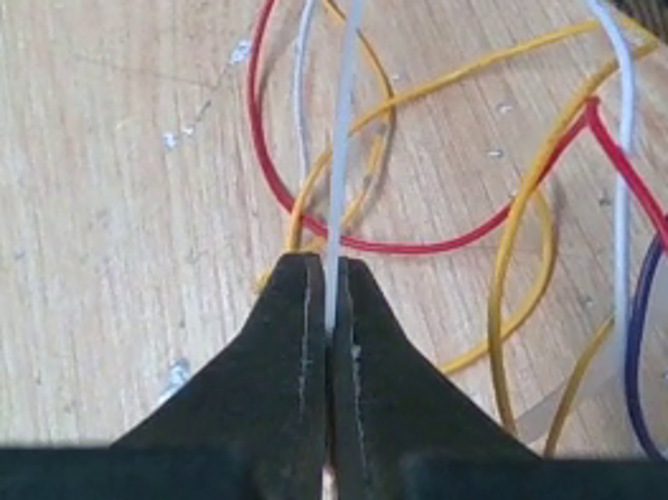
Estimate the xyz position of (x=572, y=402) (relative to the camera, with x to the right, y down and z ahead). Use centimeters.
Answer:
(4.8, 3.0, 20.3)

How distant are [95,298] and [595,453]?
0.415 feet

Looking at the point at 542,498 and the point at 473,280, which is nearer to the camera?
the point at 542,498

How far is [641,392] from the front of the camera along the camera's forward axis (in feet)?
0.653

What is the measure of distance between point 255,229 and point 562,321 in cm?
7.7

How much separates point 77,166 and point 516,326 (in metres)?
0.127

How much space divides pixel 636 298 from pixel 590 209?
0.071 ft

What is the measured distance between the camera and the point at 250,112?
250 mm

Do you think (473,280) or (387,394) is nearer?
(387,394)

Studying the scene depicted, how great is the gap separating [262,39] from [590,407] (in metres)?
0.124

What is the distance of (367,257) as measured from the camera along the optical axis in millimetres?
229

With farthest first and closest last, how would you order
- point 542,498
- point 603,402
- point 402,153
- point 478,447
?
1. point 402,153
2. point 603,402
3. point 478,447
4. point 542,498

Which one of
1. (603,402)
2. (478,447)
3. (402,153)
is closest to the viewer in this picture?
(478,447)

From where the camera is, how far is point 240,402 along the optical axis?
91 mm

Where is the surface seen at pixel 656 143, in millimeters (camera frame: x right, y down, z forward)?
(69, -23, 211)

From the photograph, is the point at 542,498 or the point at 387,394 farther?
the point at 387,394

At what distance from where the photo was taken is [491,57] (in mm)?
231

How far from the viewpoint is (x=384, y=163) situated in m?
0.233

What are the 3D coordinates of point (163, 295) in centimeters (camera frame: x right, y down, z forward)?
(-4.1, 1.1, 24.6)

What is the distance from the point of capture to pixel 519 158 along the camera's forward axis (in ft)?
0.726

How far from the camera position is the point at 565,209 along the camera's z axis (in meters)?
0.214

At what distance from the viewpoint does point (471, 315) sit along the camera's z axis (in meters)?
0.216

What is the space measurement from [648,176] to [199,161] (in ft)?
0.362
